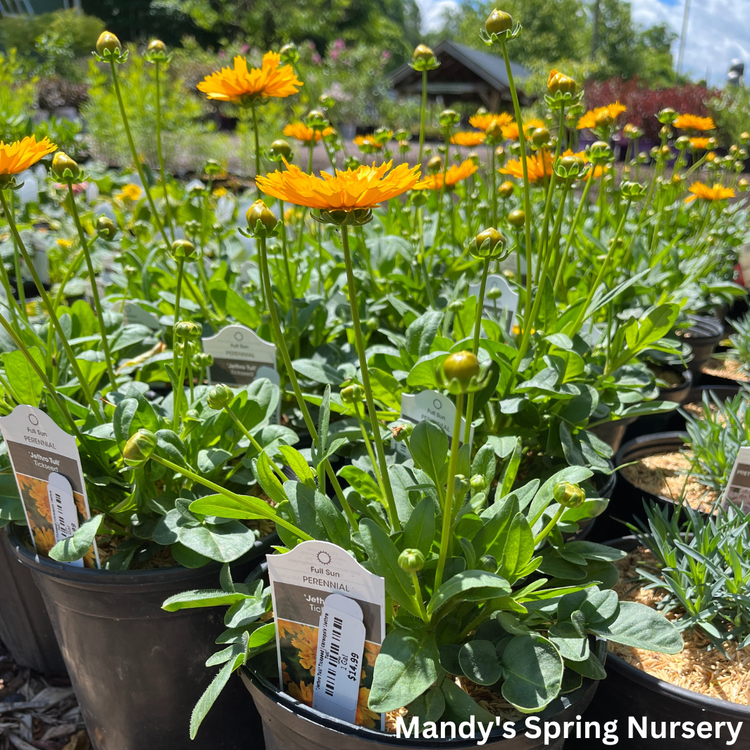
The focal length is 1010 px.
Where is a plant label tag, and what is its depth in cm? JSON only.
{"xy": [327, 627], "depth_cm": 47.6}
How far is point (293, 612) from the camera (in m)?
0.484
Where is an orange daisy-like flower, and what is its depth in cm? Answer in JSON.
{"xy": [341, 186], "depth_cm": 42.9}
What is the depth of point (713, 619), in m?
0.593
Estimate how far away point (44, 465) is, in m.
0.561
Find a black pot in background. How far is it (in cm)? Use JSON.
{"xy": [701, 339], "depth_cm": 106.5}
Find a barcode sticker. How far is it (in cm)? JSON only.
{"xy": [338, 658], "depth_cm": 47.9}
